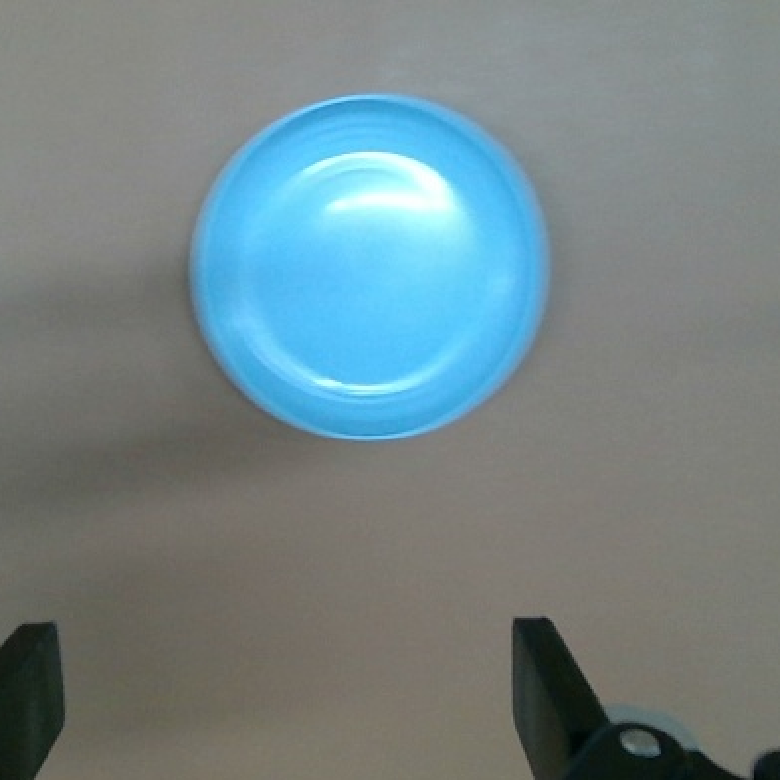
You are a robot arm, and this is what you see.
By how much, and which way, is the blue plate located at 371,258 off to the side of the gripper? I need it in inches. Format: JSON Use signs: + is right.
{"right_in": 1.3}
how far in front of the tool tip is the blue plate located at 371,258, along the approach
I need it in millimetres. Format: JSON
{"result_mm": 300}
